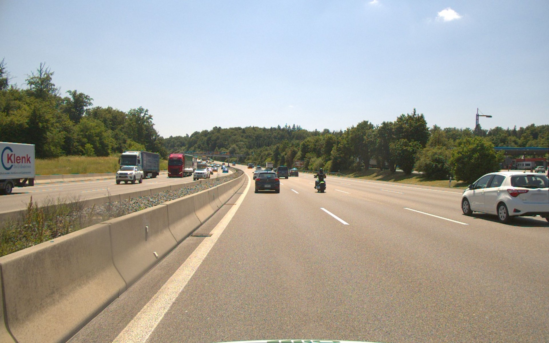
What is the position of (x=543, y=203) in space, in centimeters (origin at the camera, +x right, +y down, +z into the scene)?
(699, 89, 1218)

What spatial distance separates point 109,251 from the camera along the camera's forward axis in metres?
5.73

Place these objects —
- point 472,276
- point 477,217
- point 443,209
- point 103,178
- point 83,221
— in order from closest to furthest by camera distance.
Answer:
point 472,276
point 83,221
point 477,217
point 443,209
point 103,178

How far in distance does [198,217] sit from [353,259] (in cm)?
593

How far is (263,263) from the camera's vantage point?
780 cm

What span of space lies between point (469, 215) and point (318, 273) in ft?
35.5

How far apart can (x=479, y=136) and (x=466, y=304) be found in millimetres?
54429

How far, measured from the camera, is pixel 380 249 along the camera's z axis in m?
9.13

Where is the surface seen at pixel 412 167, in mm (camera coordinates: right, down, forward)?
(21904, -197, 75876)

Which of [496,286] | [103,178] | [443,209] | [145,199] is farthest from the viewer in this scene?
[103,178]

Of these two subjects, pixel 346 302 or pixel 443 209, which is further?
pixel 443 209

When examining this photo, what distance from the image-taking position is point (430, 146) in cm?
7053

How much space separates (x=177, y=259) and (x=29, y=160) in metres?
26.6

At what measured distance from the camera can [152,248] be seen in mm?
7625

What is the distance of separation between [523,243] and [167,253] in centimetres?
733

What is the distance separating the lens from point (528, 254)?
866 cm

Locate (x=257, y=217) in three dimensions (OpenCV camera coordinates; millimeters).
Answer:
(-723, 1530, 15281)

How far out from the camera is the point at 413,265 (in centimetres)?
761

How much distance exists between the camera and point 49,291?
415cm

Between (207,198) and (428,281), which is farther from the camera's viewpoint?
(207,198)

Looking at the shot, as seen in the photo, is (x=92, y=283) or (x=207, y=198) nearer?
(x=92, y=283)

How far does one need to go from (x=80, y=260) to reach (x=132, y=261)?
164 centimetres

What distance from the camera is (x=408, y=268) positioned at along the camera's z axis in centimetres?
729
